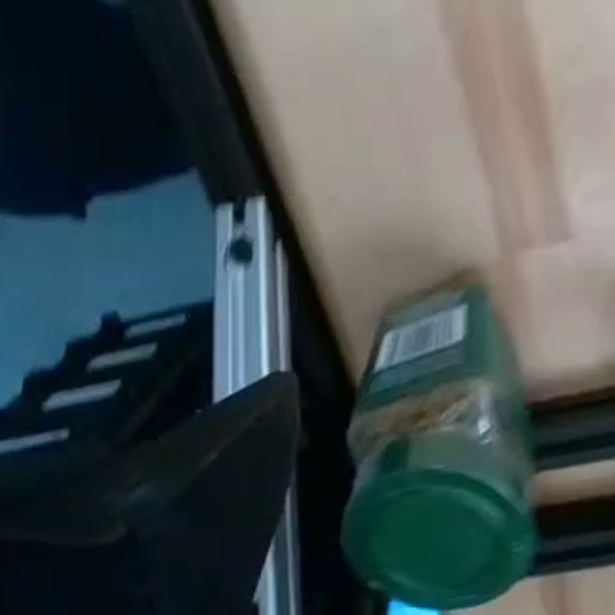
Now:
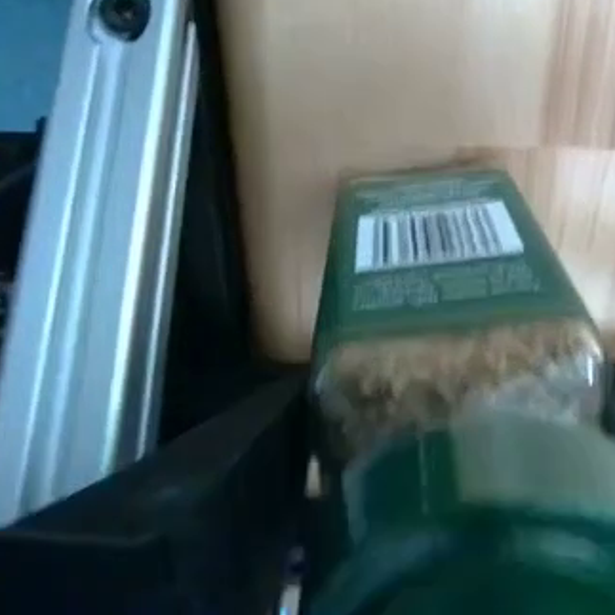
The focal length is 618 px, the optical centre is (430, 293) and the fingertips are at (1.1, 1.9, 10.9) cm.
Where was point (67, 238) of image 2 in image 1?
[232, 382]
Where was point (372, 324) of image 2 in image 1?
[377, 398]
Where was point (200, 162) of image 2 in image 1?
[300, 321]
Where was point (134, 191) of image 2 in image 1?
[261, 350]
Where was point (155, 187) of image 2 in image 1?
[270, 345]
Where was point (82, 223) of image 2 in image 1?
[238, 373]
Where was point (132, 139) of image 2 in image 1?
[254, 320]
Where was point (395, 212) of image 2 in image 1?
[404, 327]
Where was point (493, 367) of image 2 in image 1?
[426, 410]
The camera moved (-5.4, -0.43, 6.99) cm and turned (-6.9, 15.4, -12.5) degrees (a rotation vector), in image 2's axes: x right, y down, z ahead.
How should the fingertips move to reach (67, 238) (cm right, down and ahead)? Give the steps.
Match in image 1: (232, 382)
Lens distortion: small
Without the rotation = (232, 382) rotated by (6.9, -15.4, 12.5) degrees = (20, 244)
Shift in x = 20 - 67 = -47 px
Pixels from centre = 20 - 430 = -410 px
Depth = (focal length · move right - pixels from centre · move ahead) / shift = (618 · (-5.4) - (-410) · 6.99) / (-47) = (-3337.2 - (-2865.9)) / (-47) = -471.3 / (-47) = 10.0 cm
Right of the camera = (x - centre x) · depth / focal length = (67 - 430) · 10.0 / 618 = -5.9 cm
Down from the camera = (y - centre y) · depth / focal length = (238 - 293) · 10.0 / 618 = -0.9 cm
Offset = (right, down, depth) - fingertips = (-5.9, -0.9, 10.0) - (1.1, 1.9, 10.9) = (-7.0, -2.8, -0.9) cm
Would the fingertips close on that exact spot? no
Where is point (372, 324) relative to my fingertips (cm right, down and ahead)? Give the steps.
Match in image 1: (377, 398)
Lens distortion: small
Without the rotation = (377, 398) rotated by (6.9, -15.4, 12.5) degrees = (189, 294)
Shift in x = 189 - 372 = -183 px
Pixels from centre = 189 - 430 = -241 px
Depth = (focal length · move right - pixels from centre · move ahead) / shift = (618 · (-5.4) - (-241) · 6.99) / (-183) = (-3337.2 - (-1684.59)) / (-183) = -1652.61 / (-183) = 9.0 cm
Right of the camera = (x - centre x) · depth / focal length = (372 - 430) · 9.0 / 618 = -0.8 cm
Down from the camera = (y - centre y) · depth / focal length = (324 - 293) · 9.0 / 618 = 0.5 cm
Offset = (right, down, depth) - fingertips = (-0.8, 0.5, 9.0) - (1.1, 1.9, 10.9) = (-1.9, -1.4, -1.9) cm
Would the fingertips close on that exact spot? no
